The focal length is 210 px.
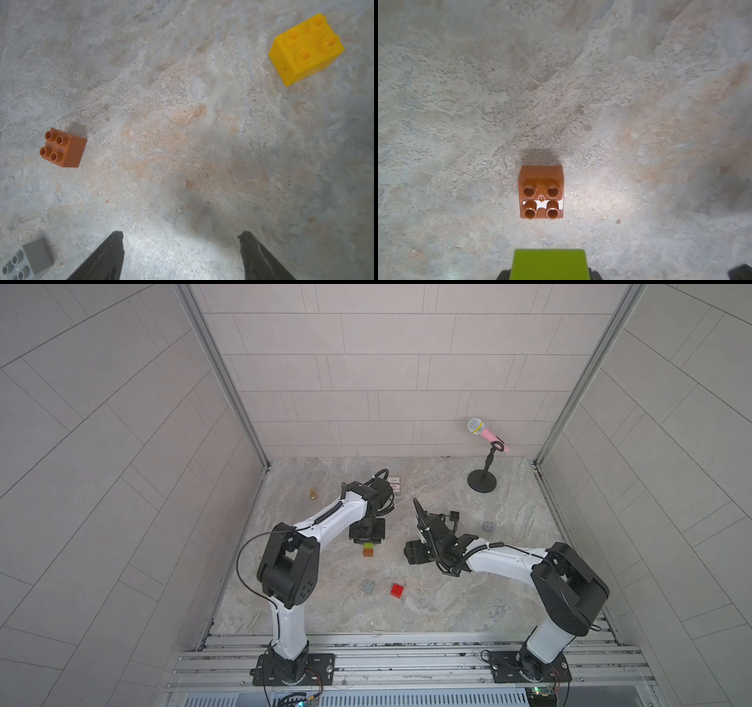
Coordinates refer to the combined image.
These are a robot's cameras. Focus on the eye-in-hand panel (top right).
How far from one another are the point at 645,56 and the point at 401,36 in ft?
0.48

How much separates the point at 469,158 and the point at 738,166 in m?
0.20

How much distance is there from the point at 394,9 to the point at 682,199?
0.23 meters

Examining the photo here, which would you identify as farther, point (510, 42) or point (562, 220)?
point (562, 220)

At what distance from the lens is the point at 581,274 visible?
8.0cm

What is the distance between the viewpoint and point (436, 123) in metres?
0.14

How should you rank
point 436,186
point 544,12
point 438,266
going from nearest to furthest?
point 544,12
point 436,186
point 438,266

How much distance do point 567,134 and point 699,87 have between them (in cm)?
8.8

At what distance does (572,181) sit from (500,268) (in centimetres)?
10.4

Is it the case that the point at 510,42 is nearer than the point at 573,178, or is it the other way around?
the point at 510,42

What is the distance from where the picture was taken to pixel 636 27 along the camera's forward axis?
129 mm

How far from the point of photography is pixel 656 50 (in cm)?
13.3

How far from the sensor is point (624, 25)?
128 millimetres

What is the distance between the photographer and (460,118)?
136 millimetres

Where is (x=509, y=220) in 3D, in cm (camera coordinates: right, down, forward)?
(-4.6, 6.3, 15.9)

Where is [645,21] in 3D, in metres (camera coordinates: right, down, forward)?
(0.046, -0.063, 0.129)

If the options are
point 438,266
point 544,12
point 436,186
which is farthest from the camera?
point 438,266

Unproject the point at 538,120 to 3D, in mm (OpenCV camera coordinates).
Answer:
(-19, -11, 140)

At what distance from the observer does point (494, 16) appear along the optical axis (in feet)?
0.40

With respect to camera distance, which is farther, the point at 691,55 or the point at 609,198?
the point at 609,198

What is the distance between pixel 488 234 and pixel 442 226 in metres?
0.04

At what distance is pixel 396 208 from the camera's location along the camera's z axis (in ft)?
0.49

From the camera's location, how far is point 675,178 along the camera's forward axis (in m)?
0.16
